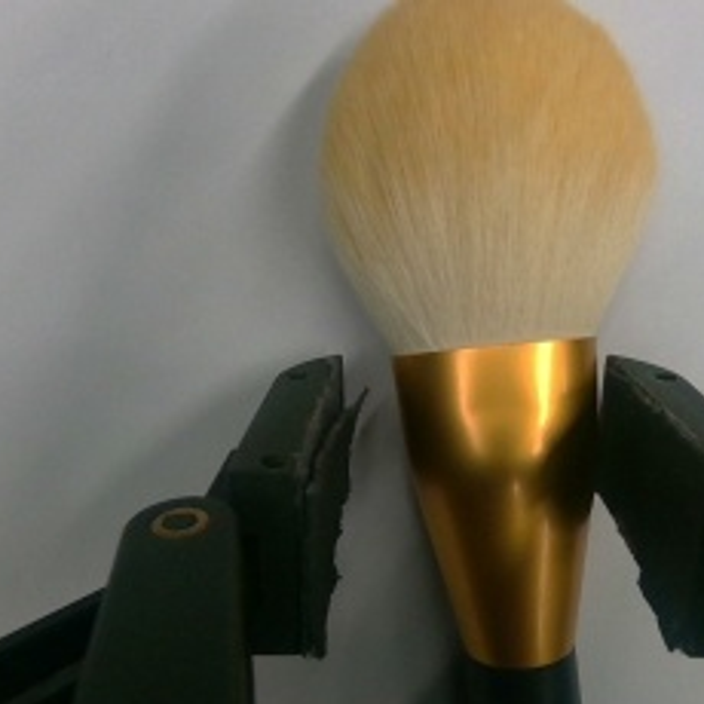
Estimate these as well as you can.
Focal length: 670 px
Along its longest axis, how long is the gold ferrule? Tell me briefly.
Roughly 1.8 in at its longest.
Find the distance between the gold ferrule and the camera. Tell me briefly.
About 3.5 in.
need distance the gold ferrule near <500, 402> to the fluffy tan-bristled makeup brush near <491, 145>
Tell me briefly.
Estimated: 1.3 in.
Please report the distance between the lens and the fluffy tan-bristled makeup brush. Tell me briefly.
3.2 in.
